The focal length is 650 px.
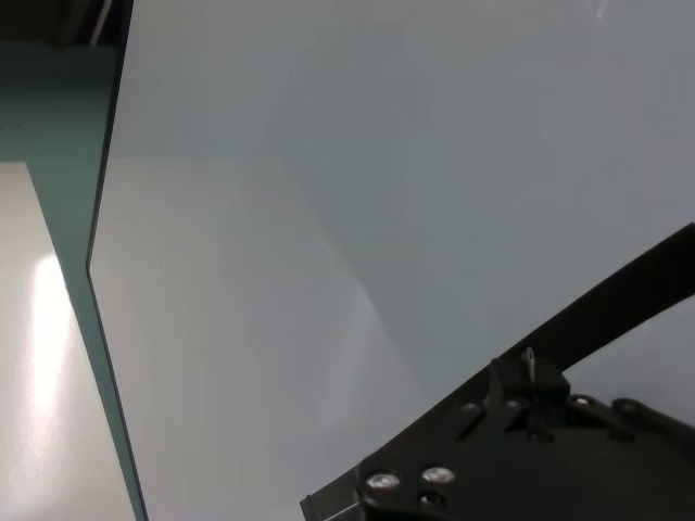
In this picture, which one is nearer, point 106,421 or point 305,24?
point 305,24

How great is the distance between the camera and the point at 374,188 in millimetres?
291

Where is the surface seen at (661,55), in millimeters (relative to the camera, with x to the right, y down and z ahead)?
(82, -58, 180)

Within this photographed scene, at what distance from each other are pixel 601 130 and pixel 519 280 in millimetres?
59

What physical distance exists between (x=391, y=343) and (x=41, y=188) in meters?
1.555

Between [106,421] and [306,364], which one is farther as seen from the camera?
[106,421]

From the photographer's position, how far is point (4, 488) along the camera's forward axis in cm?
103.3

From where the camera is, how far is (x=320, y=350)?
0.348 metres

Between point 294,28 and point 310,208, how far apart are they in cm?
9.0

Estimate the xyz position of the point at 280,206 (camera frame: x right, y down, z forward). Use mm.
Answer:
(-43, -35, 369)

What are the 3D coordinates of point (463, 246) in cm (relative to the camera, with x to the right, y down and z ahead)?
(4.0, -0.9, 25.0)

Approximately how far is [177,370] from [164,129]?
20.3 centimetres

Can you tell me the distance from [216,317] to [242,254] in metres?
0.075

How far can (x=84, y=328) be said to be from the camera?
130.4cm

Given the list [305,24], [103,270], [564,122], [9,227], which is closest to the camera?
[564,122]

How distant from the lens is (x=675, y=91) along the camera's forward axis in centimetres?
17.8

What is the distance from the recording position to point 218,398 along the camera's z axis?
0.489 m

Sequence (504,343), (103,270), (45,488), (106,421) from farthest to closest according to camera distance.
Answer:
(106,421), (45,488), (103,270), (504,343)

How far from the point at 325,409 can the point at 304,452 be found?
40 millimetres

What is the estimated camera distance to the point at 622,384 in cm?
20.7

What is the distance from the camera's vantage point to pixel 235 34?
0.393 m

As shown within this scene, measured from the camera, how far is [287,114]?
350mm

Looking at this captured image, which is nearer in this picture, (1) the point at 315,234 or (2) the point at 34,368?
(1) the point at 315,234
